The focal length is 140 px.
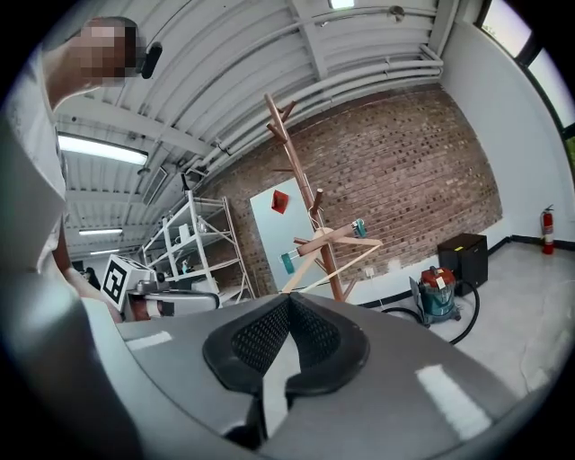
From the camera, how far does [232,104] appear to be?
4.240 ft

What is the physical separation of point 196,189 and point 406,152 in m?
3.257

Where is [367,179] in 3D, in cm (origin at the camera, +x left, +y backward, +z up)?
(-85.7, -131.8, 51.3)

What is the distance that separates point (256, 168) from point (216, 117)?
0.910 metres

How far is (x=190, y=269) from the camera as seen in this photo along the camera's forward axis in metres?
1.625

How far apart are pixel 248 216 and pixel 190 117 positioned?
1549 mm

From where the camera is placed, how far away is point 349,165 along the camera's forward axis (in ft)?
4.538

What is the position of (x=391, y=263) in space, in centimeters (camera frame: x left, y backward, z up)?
(-111.7, -125.6, -41.2)

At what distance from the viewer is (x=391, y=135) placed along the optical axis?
3.839ft

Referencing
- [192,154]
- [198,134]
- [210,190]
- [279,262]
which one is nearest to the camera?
[279,262]

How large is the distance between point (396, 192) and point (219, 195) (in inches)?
97.10

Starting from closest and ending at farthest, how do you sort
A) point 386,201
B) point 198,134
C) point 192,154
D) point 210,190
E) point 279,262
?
point 279,262
point 386,201
point 198,134
point 192,154
point 210,190

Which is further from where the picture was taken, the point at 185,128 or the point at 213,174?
the point at 213,174

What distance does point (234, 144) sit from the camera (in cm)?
160.4

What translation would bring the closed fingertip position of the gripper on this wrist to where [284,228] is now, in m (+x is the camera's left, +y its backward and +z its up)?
(0.031, -0.924, 0.034)

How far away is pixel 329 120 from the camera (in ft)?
4.670

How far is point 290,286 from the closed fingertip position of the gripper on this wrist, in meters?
0.296

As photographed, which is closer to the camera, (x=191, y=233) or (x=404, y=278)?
(x=404, y=278)

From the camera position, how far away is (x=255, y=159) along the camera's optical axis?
71.40 inches

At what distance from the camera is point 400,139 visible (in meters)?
1.135

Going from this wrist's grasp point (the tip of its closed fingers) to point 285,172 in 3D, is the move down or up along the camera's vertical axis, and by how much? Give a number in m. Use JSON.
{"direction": "up", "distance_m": 0.744}

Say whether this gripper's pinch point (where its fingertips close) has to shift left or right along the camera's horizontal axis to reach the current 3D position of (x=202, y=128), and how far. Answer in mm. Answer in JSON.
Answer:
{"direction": "left", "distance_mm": 1190}

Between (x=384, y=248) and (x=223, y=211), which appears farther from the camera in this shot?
(x=223, y=211)

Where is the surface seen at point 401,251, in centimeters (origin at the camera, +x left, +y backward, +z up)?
(-121.1, -121.4, -27.1)

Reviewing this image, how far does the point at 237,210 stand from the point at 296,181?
125.9cm

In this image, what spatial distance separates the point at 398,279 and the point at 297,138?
209.7cm

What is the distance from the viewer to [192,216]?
1392mm
